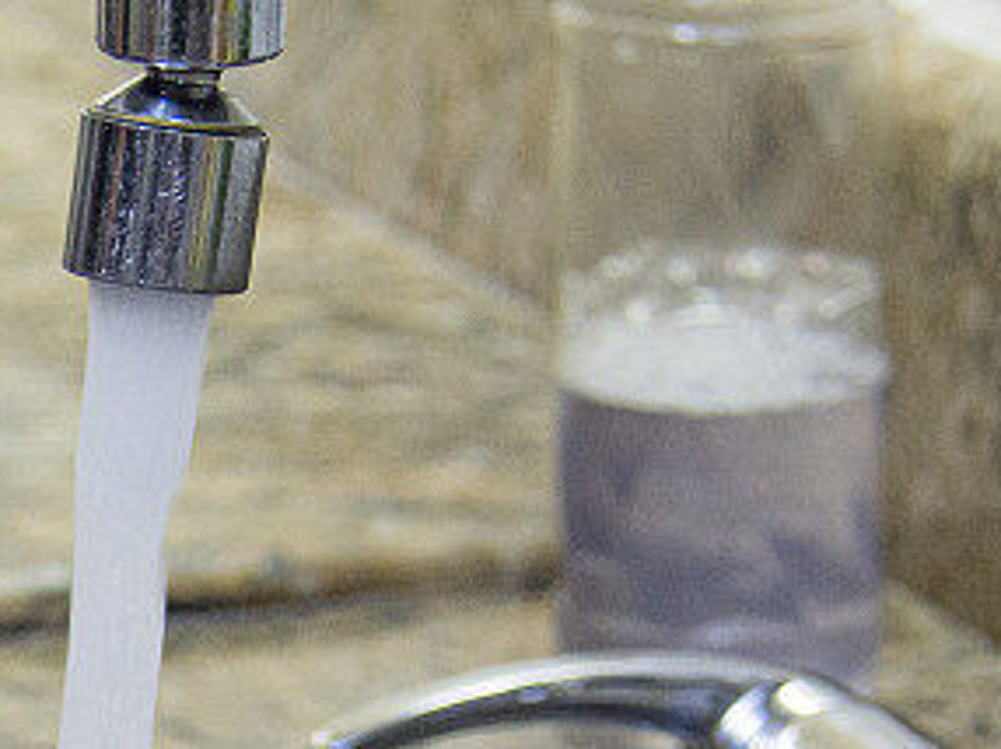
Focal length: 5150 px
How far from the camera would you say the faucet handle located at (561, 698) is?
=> 76.8 cm
